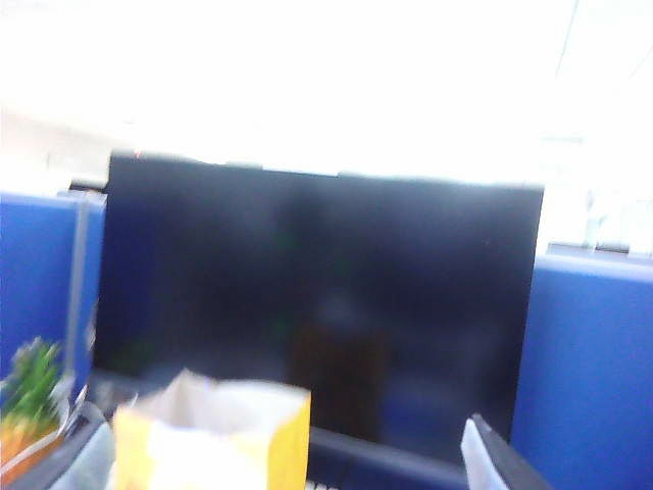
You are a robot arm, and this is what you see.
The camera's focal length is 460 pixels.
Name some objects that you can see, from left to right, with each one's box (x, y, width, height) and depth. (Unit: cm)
blue partition panel: [0, 194, 104, 198], 87.1 cm
black monitor: [95, 154, 447, 308], 57.3 cm
yellow cardboard box: [113, 371, 197, 119], 45.3 cm
blue partition panel: [512, 254, 141, 236], 61.4 cm

